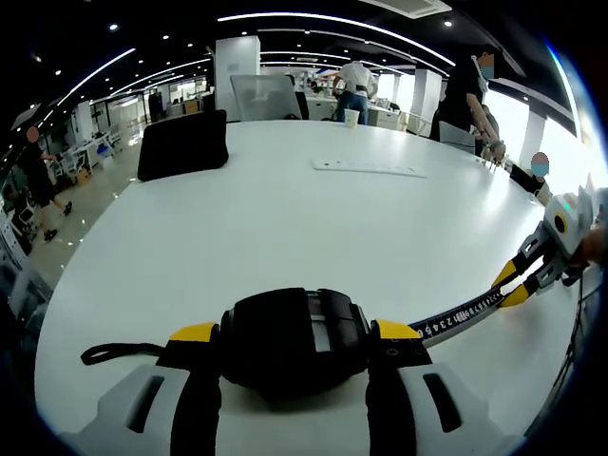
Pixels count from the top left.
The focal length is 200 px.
What distance separates the black tape measure case at [295, 328] from the camera (cm)?

~7.6 cm

From where this photo was taken, how far away is the point at [410, 74] (cm)?

~383.6 cm

How far do you reckon the black tape measure case at [295, 328] is from the point at [392, 70] (cm)?

~707.8 cm

Estimate how far from the lens the point at [389, 106] is. (in cm)

~372.3 cm

Quick sanity check: the point at [231, 175] more than 90 cm out from the camera?

No

Work out whether the point at [429, 194] or the point at [133, 207] is the more distant one.

The point at [429, 194]

